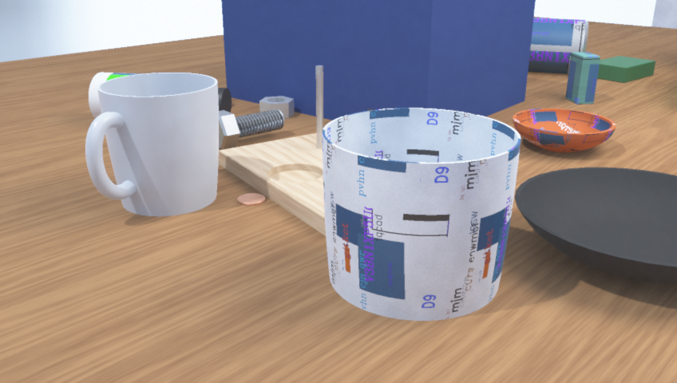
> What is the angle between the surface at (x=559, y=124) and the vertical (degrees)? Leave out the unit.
48
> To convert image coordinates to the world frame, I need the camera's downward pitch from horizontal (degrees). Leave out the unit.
21
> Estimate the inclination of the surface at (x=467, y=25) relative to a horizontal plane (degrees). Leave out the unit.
90
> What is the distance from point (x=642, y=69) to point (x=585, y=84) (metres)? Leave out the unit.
0.194
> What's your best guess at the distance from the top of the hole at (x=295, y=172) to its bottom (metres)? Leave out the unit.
0.006
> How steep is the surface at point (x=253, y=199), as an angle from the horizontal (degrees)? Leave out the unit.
2
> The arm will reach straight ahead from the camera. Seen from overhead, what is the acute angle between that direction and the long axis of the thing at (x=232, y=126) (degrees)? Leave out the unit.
51
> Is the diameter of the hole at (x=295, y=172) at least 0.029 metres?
yes
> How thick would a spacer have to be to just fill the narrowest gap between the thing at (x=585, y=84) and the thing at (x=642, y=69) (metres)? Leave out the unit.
0.121
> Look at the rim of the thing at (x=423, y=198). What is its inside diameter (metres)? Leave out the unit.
0.099
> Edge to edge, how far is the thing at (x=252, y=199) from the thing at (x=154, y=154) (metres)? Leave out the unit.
0.016
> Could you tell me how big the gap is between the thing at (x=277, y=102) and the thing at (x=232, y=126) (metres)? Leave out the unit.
0.048
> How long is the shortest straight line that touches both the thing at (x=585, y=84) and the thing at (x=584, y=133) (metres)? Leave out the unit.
0.133
